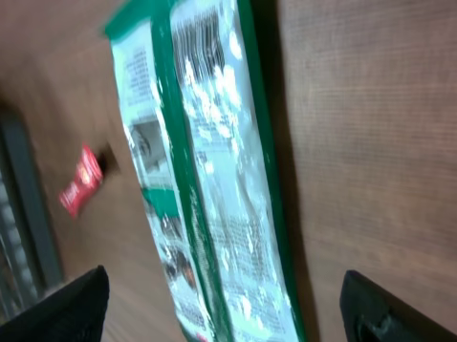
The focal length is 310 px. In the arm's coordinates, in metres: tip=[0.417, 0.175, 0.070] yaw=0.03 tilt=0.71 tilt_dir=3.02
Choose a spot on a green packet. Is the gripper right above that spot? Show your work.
Green packet: at (184, 44)
Spot straight below the gripper: (330, 203)
Error right in the image ≈ -0.082 m
Error up in the image ≈ 0.073 m
Image right, in the arm's axes = (cos(yaw), sin(yaw)) = (cos(0.03), sin(0.03)) = (1.000, 0.030)
Image up, in the arm's axes = (-sin(yaw), cos(yaw)) = (-0.030, 1.000)
Move = error right × image right + error up × image up = -0.082 × (1.000, 0.030) + 0.073 × (-0.030, 1.000) = (-0.084, 0.071) m
Goal = tip + move = (0.417, 0.175) + (-0.084, 0.071) = (0.333, 0.246) m
Distance to move = √((-0.084)² + 0.071²) = 0.110 m
Lined up (within 0.02 m)? 0.110 ≥ 0.02, so no
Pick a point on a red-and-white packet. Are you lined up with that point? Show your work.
Red-and-white packet: at (84, 185)
Spot straight below the gripper: (330, 203)
Error right in the image ≈ -0.261 m
Error up in the image ≈ -0.058 m, ignoring height (the point only appears above the landing spot because of the viewpoint)
Image right, in the arm's axes = (cos(yaw), sin(yaw)) = (cos(0.03), sin(0.03)) = (1.000, 0.030)
Image up, in the arm's axes = (-sin(yaw), cos(yaw)) = (-0.030, 1.000)
Move = error right × image right + error up × image up = -0.261 × (1.000, 0.030) + (-0.058) × (-0.030, 1.000) = (-0.259, -0.066) m
Goal = tip + move = (0.417, 0.175) + (-0.259, -0.066) = (0.158, 0.109) m
Distance to move = √((-0.259)² + (-0.066)²) = 0.267 m
Lined up (within 0.02 m)? 0.267 ≥ 0.02, so no
